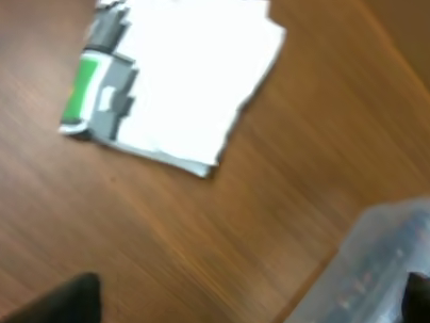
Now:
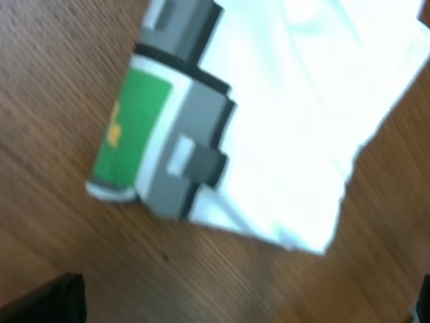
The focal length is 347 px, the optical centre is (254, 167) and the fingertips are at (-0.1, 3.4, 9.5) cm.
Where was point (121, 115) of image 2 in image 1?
[75, 82]
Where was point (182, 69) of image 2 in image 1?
[106, 52]
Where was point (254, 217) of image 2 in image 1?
[159, 137]
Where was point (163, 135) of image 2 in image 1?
[95, 89]
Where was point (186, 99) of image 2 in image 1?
[108, 67]
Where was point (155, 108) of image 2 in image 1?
[90, 73]
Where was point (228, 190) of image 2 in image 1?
[135, 116]
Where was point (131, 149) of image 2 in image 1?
[79, 98]
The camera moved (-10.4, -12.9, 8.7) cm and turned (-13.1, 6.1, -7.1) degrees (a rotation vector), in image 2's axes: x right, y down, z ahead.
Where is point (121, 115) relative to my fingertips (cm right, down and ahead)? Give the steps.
Match in image 1: (75, 82)
Lens distortion: small
Without the rotation = (75, 82) rotated by (13.1, -6.1, 7.1) degrees = (23, -47)
Shift in y = -47 - 115 = -162 px
Pixels from centre = -47 - 167 = -214 px
Depth = (focal length * move down - pixels from centre * move ahead) / shift = (347 * (-12.9) - (-214) * 8.7) / (-162) = (-4476.3 - (-1861.8)) / (-162) = -2614.5 / (-162) = 16.1 cm
Right of the camera = (x - centre x) * depth / focal length = (121 - 254) * 16.1 / 347 = -6.2 cm
Down from the camera = (y - centre y) * depth / focal length = (115 - 167) * 16.1 / 347 = -2.4 cm
From the fingertips = (right, down, depth) - fingertips = (-6.2, -2.4, 16.1) - (-0.1, 3.4, 9.5) = (-6.1, -5.8, 6.6) cm
Between the fingers? no
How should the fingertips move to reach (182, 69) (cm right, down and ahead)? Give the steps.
Match in image 1: (106, 52)
Lens distortion: small
Without the rotation = (106, 52) rotated by (13.1, -6.1, 7.1) degrees = (62, -79)
Shift in y = -79 - 69 = -148 px
Pixels from centre = -79 - 167 = -246 px
Depth = (focal length * move down - pixels from centre * move ahead) / shift = (347 * (-12.9) - (-246) * 8.7) / (-148) = (-4476.3 - (-2140.2)) / (-148) = -2336.1 / (-148) = 15.8 cm
Right of the camera = (x - centre x) * depth / focal length = (182 - 254) * 15.8 / 347 = -3.3 cm
Down from the camera = (y - centre y) * depth / focal length = (69 - 167) * 15.8 / 347 = -4.5 cm
From the fingertips = (right, down, depth) - fingertips = (-3.3, -4.5, 15.8) - (-0.1, 3.4, 9.5) = (-3.2, -7.9, 6.3) cm
Between the fingers? no
